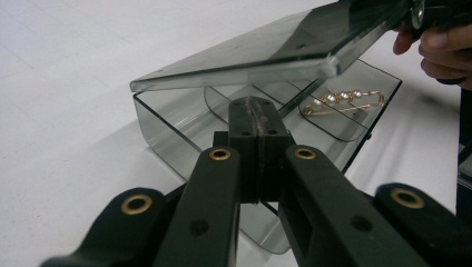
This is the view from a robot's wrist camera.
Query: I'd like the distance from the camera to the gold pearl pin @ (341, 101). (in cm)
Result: It's roughly 24.7 centimetres from the lens.
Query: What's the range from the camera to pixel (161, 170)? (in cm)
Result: Approximately 16.6 centimetres.
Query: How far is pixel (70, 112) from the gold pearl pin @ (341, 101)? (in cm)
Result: Approximately 24.5 centimetres.
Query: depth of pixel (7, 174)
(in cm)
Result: The camera is 14.9 centimetres from pixel (7, 174).
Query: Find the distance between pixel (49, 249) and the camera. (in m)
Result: The camera is 0.126 metres from pixel (49, 249).
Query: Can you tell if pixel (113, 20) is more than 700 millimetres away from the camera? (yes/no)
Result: No
